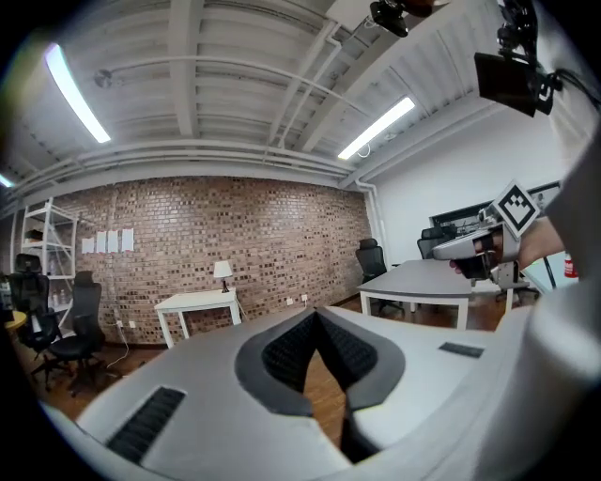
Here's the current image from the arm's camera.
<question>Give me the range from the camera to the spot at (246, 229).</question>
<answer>Looks like 6.1 ft.</answer>
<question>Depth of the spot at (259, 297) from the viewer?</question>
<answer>About 5.9 ft from the camera.</answer>
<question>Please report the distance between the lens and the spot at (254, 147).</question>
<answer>Its depth is about 5.1 ft.</answer>
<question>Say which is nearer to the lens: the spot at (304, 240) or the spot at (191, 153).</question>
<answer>That's the spot at (191, 153).</answer>
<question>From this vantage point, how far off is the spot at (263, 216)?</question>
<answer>It's 6.6 ft away.</answer>
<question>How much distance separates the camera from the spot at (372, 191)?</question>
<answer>It's roughly 9.1 ft from the lens.</answer>
